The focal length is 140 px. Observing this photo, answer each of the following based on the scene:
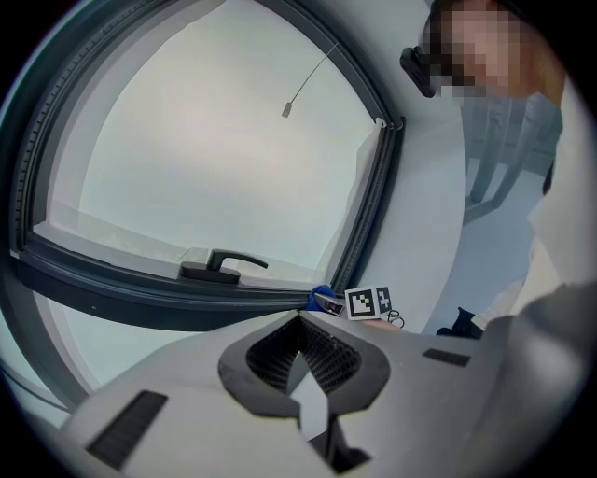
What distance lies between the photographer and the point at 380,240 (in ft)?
1.494

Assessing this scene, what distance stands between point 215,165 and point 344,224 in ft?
1.336

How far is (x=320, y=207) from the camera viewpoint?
40.3 cm

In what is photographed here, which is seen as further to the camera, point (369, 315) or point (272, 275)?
point (272, 275)

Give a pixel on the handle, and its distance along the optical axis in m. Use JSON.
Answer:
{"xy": [216, 265], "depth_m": 0.246}

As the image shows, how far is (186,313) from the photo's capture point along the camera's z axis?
191mm

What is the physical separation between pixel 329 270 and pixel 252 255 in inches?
11.32

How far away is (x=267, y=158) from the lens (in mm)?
276

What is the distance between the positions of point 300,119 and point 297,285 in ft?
1.480

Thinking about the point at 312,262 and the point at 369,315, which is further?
the point at 312,262

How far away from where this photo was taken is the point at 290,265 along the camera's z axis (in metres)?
0.399

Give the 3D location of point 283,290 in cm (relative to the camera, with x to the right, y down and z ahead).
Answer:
(-3.6, 13.2, 34.9)

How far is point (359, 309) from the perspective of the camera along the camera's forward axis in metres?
0.254

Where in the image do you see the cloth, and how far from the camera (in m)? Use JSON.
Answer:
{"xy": [314, 303], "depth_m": 0.379}

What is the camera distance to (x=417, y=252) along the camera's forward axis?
1.151ft

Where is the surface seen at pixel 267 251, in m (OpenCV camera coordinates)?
(-0.074, 0.030, 0.343)

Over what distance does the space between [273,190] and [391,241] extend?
404mm

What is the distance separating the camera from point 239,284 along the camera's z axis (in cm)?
28.3

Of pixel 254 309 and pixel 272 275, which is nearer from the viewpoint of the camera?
pixel 254 309
